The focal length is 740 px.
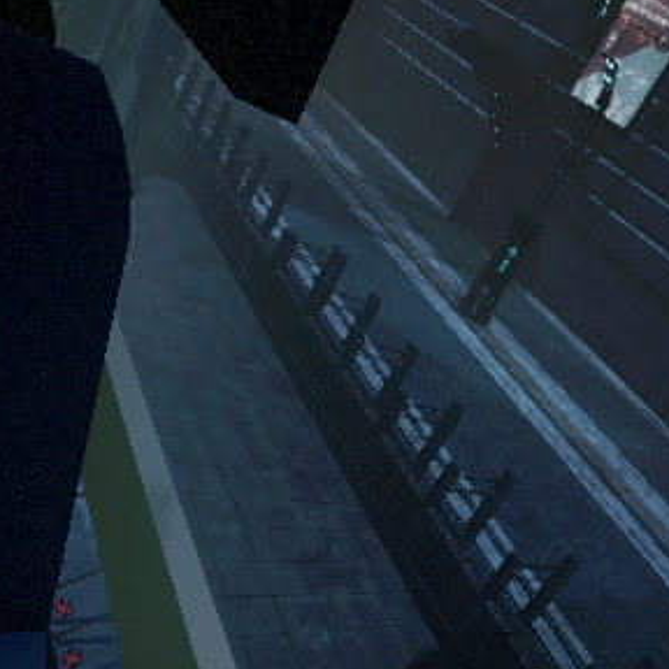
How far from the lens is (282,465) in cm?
816

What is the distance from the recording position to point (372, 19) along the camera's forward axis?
31.5m

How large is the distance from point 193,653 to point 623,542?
1058 cm

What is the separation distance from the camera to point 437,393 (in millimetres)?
11791

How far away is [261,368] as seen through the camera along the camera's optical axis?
9853 millimetres

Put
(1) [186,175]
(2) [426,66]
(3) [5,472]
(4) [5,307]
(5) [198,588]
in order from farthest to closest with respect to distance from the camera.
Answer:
(2) [426,66] → (1) [186,175] → (5) [198,588] → (3) [5,472] → (4) [5,307]

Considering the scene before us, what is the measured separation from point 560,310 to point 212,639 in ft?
66.3

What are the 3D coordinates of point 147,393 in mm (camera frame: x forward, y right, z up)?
(8246, -1899, -680)

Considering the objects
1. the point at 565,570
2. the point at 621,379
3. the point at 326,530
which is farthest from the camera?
the point at 621,379

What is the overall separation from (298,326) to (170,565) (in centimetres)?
886

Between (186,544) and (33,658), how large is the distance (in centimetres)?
35

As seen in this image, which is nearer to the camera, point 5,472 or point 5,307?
point 5,307

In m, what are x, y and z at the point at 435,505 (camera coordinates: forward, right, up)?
(7.30, 1.04, -1.74)

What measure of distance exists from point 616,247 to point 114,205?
19618mm

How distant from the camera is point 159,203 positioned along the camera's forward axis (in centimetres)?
1309

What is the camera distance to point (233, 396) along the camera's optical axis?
29.4ft

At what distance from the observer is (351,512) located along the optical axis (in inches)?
314

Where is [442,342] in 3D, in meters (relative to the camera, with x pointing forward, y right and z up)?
(13.93, 2.09, -0.20)

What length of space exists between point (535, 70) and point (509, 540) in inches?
651

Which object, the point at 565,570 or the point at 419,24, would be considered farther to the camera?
the point at 419,24

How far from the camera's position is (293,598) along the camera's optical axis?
648 cm

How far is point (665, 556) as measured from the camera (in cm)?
1060

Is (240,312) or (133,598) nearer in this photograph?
(133,598)
